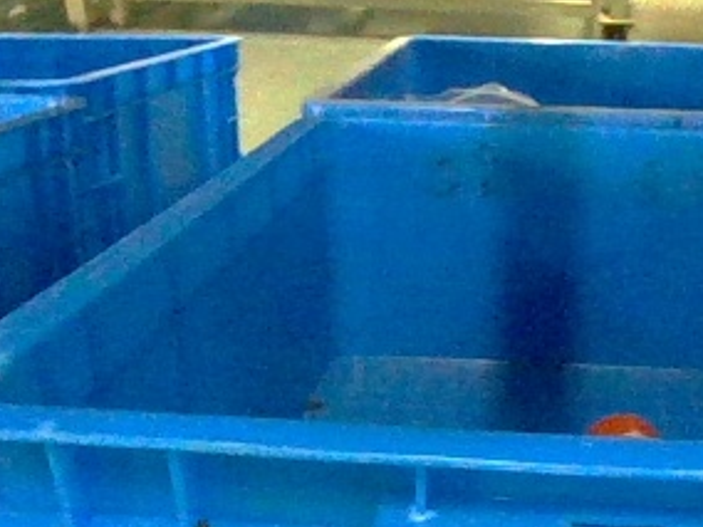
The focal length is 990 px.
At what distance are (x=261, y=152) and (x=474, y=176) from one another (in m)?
0.15

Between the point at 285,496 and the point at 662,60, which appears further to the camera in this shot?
the point at 662,60

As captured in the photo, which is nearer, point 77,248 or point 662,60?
point 77,248

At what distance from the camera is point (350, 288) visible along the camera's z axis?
0.63 meters

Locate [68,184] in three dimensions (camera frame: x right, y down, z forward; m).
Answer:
(-0.174, -0.048, 0.657)

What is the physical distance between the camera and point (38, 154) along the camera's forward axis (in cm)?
61.8

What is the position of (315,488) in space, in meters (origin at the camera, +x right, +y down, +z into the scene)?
(-0.007, 0.048, 0.213)

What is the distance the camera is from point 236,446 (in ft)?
0.68

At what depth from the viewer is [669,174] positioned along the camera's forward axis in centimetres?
58.1

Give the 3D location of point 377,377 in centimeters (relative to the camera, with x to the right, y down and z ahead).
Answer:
(1.7, 7.1, 62.0)

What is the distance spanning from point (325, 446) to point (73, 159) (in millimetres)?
498

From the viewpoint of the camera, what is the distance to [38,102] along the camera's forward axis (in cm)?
67.9

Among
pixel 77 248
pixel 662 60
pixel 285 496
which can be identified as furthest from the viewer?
pixel 662 60

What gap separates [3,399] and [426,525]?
0.363ft

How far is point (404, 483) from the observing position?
20.7 cm

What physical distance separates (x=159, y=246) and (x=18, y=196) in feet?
0.91

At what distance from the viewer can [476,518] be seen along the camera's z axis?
0.20 meters

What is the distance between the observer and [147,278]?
1.116 feet

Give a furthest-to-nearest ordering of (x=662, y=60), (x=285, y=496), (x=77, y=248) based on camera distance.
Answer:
(x=662, y=60) > (x=77, y=248) > (x=285, y=496)

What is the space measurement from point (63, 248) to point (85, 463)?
45.0cm

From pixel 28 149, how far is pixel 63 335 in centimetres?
35.2

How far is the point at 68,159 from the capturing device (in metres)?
0.66
